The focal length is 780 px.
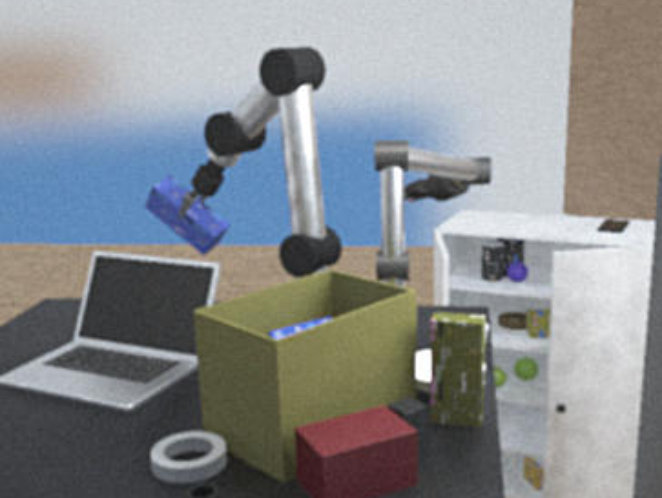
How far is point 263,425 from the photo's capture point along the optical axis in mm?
1141

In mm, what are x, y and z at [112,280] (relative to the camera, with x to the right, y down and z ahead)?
(-475, 68, 1694)

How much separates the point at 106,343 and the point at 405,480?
81.6 cm

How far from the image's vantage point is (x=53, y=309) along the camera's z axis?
1954mm

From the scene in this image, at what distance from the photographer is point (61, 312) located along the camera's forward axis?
1.924 meters

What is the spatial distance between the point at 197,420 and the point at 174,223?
625mm

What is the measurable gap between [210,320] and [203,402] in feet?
0.505

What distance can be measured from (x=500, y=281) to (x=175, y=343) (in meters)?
1.230

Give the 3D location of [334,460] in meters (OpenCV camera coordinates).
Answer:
(0.005, 0.283, 1.042)

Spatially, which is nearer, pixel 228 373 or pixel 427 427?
pixel 228 373

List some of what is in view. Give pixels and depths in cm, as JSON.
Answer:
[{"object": "box", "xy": [192, 223], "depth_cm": 180.3}, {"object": "laptop", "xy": [126, 332], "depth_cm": 164.5}]

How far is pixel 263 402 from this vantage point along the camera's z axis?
1129 millimetres

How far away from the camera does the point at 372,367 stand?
4.041ft

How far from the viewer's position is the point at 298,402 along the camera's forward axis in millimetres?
1126

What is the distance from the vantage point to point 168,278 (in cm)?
163.6

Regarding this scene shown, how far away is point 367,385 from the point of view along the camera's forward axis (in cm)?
122.9
